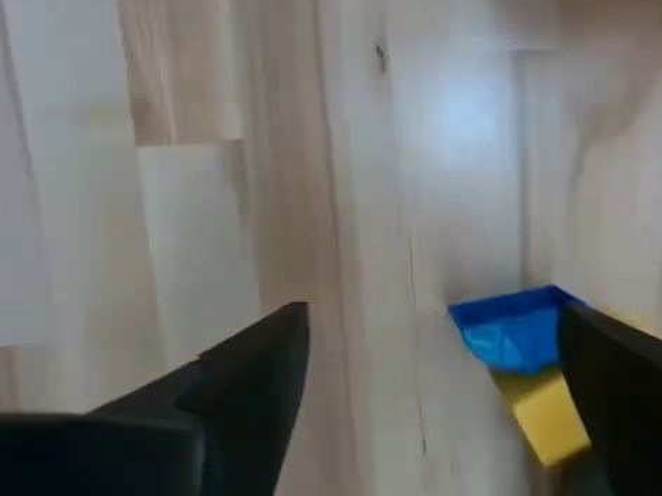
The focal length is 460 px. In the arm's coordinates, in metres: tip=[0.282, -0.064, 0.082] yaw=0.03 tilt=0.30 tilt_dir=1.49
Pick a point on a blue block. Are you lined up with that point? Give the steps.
Blue block: at (505, 322)
Spot straight below the gripper: (406, 277)
Gap right in the image ~ 0.035 m
Gap up in the image ~ -0.013 m
Image right, in the arm's axes = (cos(yaw), sin(yaw)) = (cos(0.03), sin(0.03)) = (1.000, 0.030)
Image up, in the arm's axes = (-sin(yaw), cos(yaw)) = (-0.030, 1.000)
Move = gap right * image right + gap up * image up = 0.035 * (1.000, 0.030) + (-0.013) * (-0.030, 1.000) = (0.035, -0.012) m
Target = tip + move = (0.282, -0.064) + (0.035, -0.012) = (0.317, -0.076) m
Length of the move = sqrt(0.035**2 + (-0.012)**2) = 0.037 m
Lined up (within 0.02 m)? 0.037 >= 0.02, so no
